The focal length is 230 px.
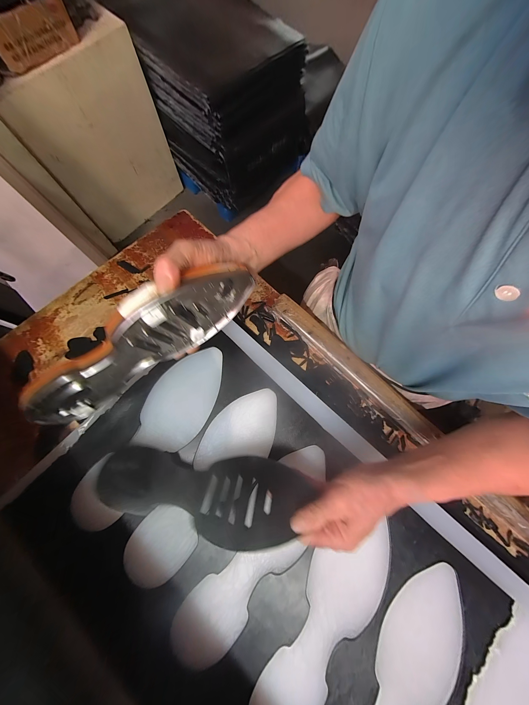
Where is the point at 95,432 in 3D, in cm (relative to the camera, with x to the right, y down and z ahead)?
(-24.9, 11.8, 34.5)

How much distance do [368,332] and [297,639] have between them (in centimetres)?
39.9

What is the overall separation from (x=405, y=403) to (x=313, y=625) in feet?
1.047

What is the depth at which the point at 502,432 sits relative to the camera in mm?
272

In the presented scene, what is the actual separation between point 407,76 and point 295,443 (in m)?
0.380

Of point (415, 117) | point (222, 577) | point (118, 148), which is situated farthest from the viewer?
point (118, 148)

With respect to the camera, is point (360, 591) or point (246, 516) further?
point (360, 591)

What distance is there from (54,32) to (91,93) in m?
0.151

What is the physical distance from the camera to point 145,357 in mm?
293

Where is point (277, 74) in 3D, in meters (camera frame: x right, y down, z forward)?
(0.055, -1.190, 0.996)

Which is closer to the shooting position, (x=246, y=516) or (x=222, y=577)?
(x=246, y=516)

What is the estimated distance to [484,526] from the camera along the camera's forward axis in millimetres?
355

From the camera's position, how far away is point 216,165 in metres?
1.149

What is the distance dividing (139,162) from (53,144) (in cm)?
39.4

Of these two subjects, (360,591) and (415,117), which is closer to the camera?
(415,117)

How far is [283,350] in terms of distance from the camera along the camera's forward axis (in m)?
0.417

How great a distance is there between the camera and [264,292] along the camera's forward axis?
0.446m

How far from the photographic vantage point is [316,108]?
1.270 meters

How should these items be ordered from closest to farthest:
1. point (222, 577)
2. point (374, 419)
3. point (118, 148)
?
point (222, 577) → point (374, 419) → point (118, 148)

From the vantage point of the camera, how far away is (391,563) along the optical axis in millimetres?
309

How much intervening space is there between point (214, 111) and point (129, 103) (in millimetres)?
444

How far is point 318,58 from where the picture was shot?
1.474 metres

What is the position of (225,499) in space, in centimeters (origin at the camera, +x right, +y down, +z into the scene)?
(-4.8, 18.4, 29.2)
